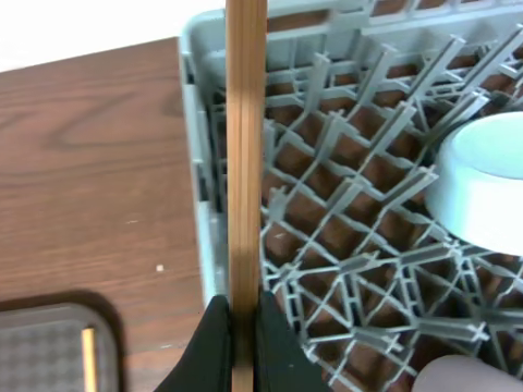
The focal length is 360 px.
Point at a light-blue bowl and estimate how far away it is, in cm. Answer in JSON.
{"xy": [511, 179], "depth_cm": 22.0}
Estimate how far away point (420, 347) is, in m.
0.282
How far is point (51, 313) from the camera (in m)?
0.322
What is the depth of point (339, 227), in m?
0.324
